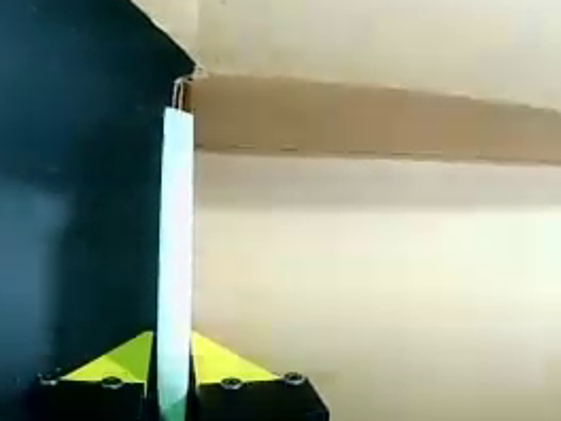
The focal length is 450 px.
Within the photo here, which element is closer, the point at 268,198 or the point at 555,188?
the point at 268,198

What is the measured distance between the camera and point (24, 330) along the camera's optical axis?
0.10 metres

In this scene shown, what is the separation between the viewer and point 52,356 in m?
0.10

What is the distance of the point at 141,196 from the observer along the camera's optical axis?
109 mm

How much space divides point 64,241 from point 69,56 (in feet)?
0.16

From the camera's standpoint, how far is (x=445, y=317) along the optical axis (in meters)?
0.14

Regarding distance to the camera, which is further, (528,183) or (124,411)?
(528,183)

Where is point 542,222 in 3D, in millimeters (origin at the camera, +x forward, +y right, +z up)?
(154, 104, -7)

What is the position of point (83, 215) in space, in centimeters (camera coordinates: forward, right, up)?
(10.5, -4.9, -0.2)

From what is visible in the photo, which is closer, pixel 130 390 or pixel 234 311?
pixel 130 390

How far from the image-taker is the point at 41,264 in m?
0.10

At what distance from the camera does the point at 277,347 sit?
12.2 centimetres

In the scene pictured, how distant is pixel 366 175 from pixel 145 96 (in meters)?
0.07

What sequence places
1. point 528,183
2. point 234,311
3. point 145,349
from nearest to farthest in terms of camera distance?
point 145,349, point 234,311, point 528,183

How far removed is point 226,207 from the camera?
0.12m

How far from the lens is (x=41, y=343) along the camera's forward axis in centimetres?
10.1

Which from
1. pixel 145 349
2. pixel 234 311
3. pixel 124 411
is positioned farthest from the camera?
pixel 234 311

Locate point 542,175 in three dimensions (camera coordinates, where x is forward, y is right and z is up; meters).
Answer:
(0.155, 0.105, 0.011)

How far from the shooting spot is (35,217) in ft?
0.34

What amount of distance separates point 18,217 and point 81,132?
0.03 m

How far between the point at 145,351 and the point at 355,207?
0.240ft

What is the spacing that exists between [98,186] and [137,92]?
27 mm
